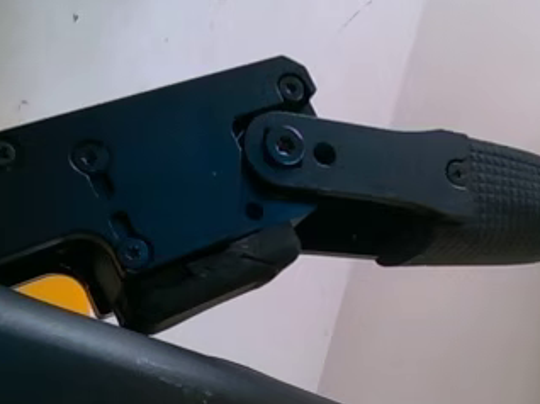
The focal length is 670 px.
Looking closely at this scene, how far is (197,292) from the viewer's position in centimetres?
8.9

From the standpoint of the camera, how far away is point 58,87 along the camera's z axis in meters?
0.294

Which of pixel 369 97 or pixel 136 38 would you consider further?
pixel 369 97

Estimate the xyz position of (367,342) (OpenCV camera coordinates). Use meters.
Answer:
(0.120, 0.172, 0.804)

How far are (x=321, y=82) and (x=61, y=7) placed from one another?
33.4 centimetres

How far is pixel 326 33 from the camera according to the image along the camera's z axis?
59.0cm

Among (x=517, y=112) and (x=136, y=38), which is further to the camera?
(x=517, y=112)

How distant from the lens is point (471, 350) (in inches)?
31.02

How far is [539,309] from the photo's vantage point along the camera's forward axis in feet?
2.607

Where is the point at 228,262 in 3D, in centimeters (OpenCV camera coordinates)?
(-0.5, 0.8, 9.0)

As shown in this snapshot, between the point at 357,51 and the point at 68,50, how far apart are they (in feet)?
1.405

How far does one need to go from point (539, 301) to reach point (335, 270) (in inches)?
11.35

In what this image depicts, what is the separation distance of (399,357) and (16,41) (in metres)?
0.634

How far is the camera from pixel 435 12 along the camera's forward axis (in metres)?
1.056

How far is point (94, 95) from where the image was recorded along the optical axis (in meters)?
0.316

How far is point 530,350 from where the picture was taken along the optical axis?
30.57 inches

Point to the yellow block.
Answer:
[55, 292]
